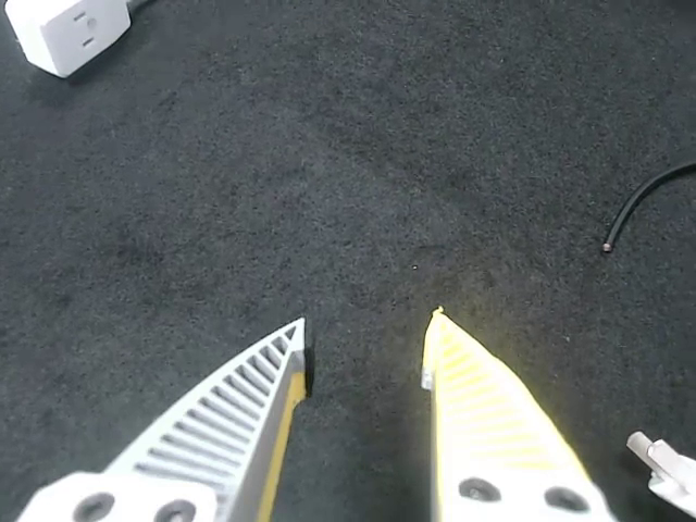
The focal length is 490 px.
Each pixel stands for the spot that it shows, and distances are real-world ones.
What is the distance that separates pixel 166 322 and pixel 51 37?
0.405ft

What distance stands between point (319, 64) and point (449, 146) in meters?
0.074

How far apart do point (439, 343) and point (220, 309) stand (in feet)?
0.270

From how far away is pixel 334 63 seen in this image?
0.767 feet

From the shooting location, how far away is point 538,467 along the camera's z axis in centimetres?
8.4

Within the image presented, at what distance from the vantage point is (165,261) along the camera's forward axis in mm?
181

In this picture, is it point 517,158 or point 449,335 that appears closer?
point 449,335

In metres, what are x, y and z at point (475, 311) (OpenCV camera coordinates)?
(0.050, 0.020, 0.177)

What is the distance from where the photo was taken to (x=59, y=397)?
156 millimetres

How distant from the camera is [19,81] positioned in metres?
0.215

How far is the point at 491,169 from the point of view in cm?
20.8

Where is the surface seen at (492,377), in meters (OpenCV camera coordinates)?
(0.034, 0.027, 0.109)

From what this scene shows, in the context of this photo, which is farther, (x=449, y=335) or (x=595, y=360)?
(x=595, y=360)

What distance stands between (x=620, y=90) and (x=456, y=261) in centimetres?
12.7

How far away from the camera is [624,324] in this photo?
178 millimetres

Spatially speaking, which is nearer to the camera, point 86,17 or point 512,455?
point 512,455

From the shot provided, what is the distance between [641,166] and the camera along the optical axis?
0.212m
